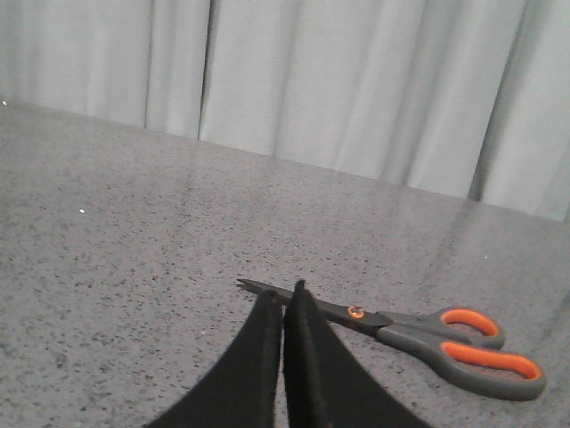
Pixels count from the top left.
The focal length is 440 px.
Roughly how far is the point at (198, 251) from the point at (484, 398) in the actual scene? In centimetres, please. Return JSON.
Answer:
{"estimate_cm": 20.7}
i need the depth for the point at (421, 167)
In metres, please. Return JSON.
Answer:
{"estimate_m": 0.622}
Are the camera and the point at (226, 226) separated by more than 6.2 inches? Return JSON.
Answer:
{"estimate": true}
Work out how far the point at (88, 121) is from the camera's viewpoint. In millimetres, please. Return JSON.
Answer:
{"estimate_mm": 560}
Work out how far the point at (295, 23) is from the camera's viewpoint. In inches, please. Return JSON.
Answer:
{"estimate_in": 22.4}
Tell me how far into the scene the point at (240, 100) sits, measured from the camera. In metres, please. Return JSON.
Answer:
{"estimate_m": 0.579}
